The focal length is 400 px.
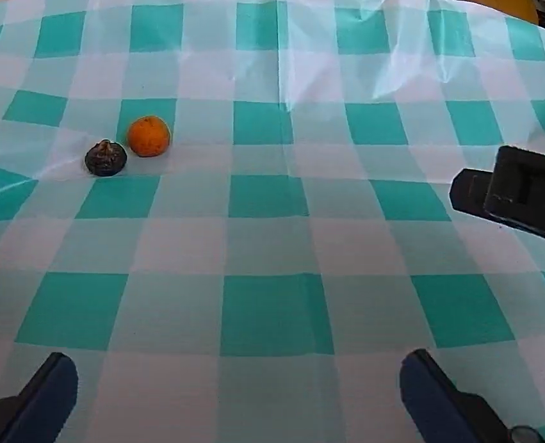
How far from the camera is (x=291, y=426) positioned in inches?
6.14

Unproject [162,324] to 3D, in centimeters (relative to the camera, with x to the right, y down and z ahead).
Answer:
(-5.8, 5.4, 19.7)

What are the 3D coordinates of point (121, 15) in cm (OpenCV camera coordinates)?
(-16.1, -23.1, 37.1)

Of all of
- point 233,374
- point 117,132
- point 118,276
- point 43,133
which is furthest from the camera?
point 117,132

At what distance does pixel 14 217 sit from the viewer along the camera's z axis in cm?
26.5

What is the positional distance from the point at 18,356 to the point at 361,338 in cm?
18.3

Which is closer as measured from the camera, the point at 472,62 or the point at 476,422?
the point at 476,422

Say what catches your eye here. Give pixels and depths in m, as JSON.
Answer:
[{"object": "checked tablecloth", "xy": [274, 312], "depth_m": 0.209}, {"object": "dark fruit", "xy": [105, 158], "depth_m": 0.310}]

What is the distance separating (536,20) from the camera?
1.202 meters

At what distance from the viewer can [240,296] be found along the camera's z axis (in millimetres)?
217

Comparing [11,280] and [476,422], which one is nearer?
[476,422]

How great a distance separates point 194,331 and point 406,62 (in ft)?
1.189

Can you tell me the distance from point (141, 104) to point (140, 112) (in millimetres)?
10

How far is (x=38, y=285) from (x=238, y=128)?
0.788ft

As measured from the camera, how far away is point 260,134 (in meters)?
0.377

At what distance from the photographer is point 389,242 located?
0.865ft

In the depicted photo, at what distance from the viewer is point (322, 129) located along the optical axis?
384mm

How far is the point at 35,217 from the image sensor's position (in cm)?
26.6
